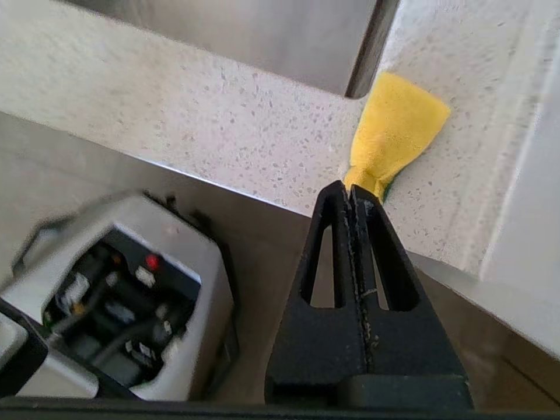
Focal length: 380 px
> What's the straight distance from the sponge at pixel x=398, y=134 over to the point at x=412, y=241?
3.4 in.
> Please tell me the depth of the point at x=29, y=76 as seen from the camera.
13.5 in.
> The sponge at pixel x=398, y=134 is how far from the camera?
10.7 in.
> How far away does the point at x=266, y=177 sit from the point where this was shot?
12.6 in.
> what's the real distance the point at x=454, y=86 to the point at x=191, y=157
8.9 in.
